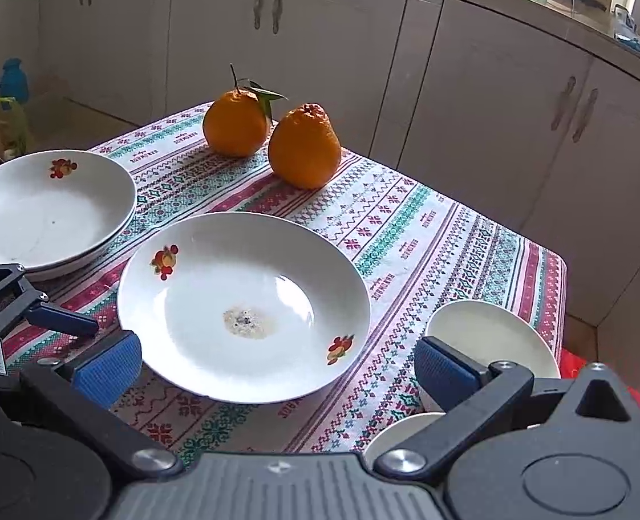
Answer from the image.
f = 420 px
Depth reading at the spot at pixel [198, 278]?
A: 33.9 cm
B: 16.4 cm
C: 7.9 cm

A

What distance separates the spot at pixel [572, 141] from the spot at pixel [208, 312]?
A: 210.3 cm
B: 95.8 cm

B

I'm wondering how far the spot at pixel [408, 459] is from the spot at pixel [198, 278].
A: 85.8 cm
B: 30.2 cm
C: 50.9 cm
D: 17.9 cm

B

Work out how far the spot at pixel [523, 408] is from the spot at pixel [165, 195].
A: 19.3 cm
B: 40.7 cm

B

